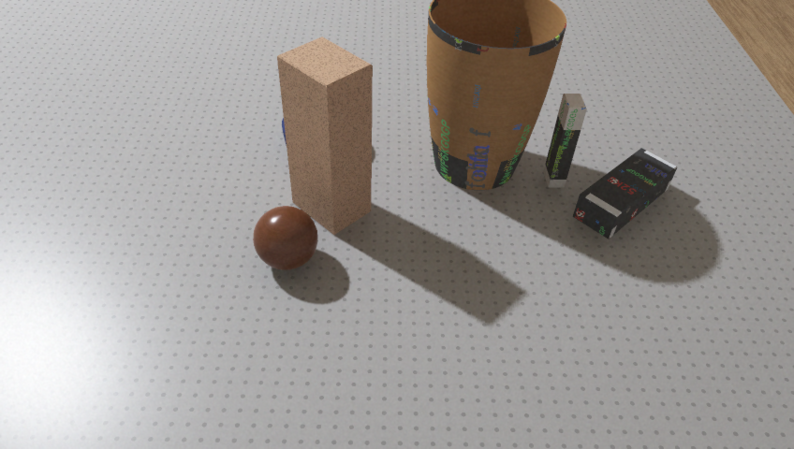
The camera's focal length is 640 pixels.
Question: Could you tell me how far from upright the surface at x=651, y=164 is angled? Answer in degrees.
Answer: 90

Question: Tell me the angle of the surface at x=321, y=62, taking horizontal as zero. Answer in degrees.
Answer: 0

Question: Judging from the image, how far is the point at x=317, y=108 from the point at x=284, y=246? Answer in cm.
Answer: 9

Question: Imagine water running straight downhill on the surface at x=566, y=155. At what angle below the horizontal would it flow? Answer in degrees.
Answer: 90

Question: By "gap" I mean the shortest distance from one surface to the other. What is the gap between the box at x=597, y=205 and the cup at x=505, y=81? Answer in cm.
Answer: 5

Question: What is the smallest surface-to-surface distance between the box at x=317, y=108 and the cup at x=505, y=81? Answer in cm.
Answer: 6

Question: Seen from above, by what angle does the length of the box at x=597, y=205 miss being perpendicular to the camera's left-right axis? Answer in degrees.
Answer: 45

